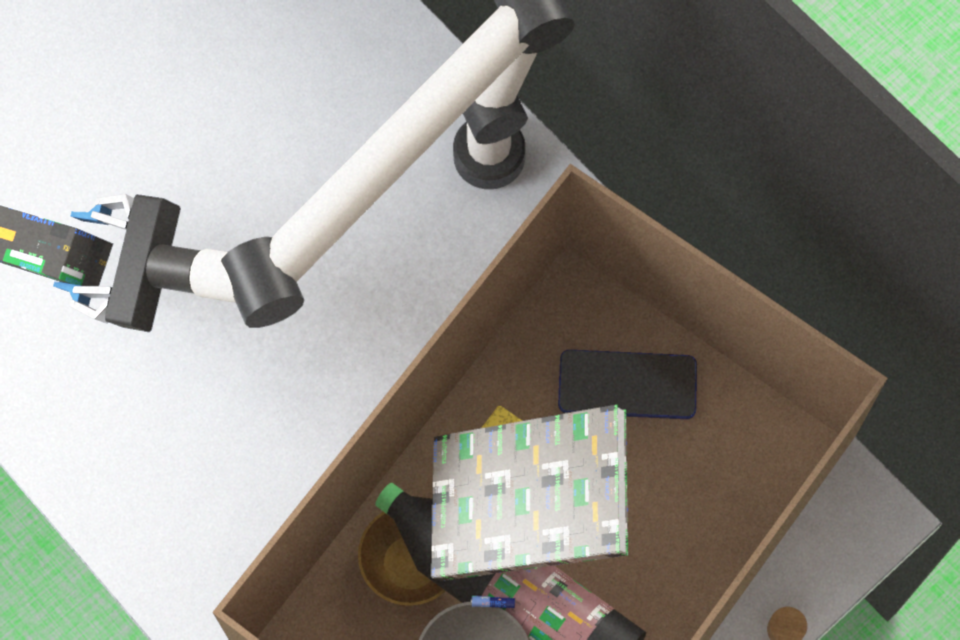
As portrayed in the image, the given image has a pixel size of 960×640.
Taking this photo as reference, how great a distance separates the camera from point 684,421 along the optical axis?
7.950 ft

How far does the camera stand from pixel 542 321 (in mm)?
2464

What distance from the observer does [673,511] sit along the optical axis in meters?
2.389

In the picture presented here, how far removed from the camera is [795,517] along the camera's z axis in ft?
7.678

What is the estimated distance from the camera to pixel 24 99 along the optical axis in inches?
100.96

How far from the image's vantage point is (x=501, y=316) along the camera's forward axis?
2427 mm

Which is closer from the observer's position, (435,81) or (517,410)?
(435,81)

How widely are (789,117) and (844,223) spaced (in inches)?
5.88

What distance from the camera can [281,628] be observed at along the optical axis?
2.348 meters

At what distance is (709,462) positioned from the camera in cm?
240.7

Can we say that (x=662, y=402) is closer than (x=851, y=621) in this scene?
Yes

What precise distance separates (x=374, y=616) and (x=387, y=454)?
0.176 metres

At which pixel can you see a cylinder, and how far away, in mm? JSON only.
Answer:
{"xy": [787, 624], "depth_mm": 2324}

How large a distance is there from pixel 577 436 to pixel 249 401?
449mm

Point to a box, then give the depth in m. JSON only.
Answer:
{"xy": [52, 249], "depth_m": 2.247}

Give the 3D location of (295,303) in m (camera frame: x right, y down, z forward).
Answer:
(-0.185, -0.017, 2.173)

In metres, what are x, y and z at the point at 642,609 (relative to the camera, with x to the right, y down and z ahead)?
(0.176, 0.314, 2.352)

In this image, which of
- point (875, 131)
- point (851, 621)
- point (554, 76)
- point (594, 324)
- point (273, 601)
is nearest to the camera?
point (875, 131)

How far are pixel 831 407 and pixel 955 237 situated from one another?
28.1 cm
